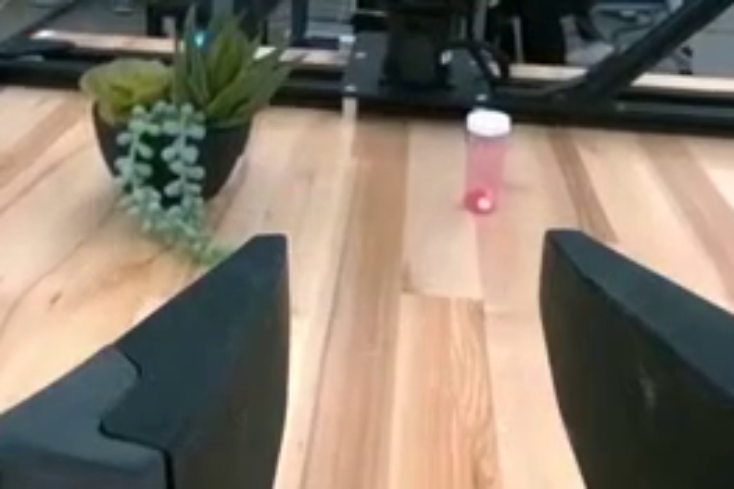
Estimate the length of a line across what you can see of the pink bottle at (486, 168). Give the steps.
Real size ≈ 6.6 cm
Endpoints: (485, 213), (489, 113)
Apparent size = √((489 - 485)² + (213 - 113)²) = 100 px
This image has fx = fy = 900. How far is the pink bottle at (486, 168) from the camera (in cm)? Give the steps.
Distance from the camera = focal length · real size / apparent size = 900 · 6.6 / 100 = 59.4 cm
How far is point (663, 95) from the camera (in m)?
0.79
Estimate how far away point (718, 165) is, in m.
0.69
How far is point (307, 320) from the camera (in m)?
0.46
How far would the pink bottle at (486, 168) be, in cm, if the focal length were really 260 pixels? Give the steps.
Distance from the camera = focal length · real size / apparent size = 260 · 6.6 / 100 = 17.2 cm
